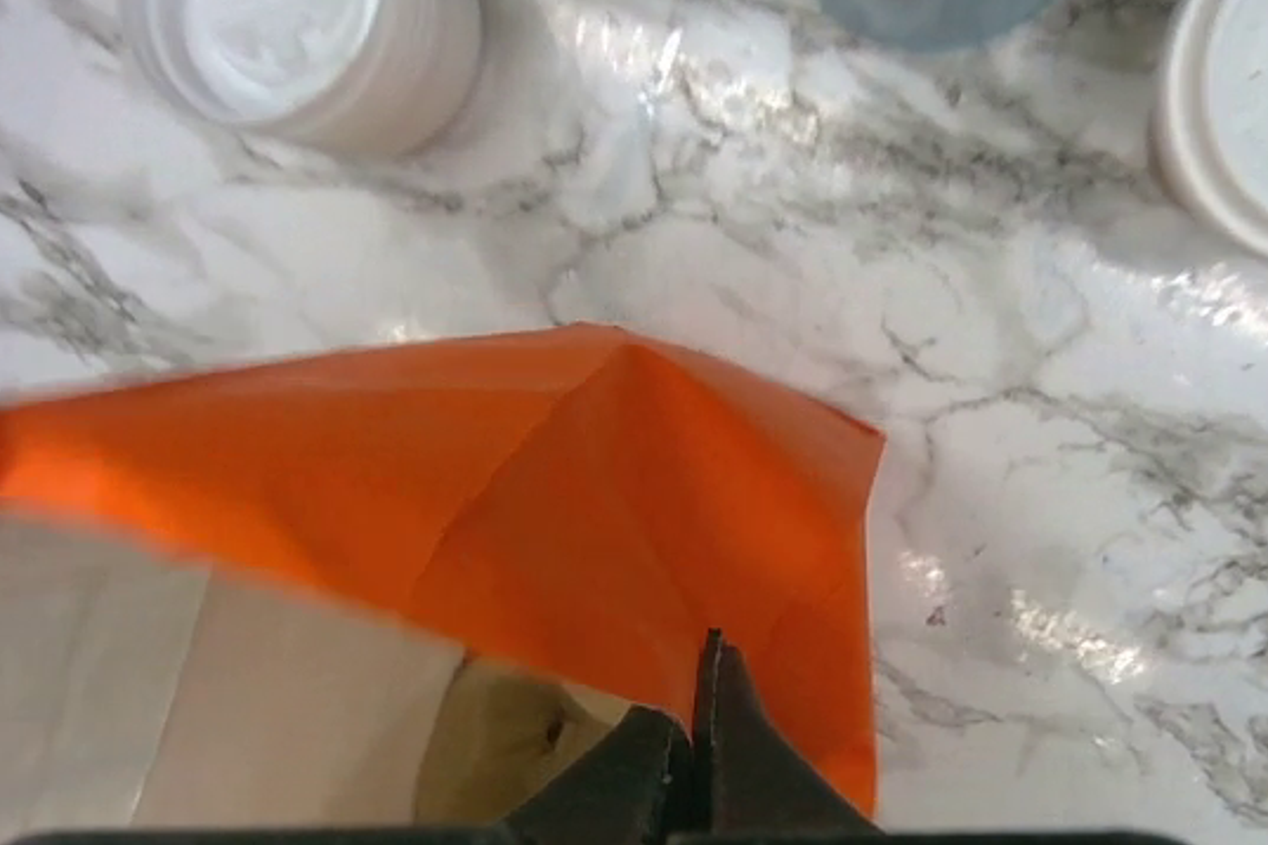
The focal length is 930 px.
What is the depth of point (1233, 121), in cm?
20.7
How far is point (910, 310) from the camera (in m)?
0.327
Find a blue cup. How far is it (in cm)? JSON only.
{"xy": [969, 3], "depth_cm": 29.5}
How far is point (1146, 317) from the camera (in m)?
0.312
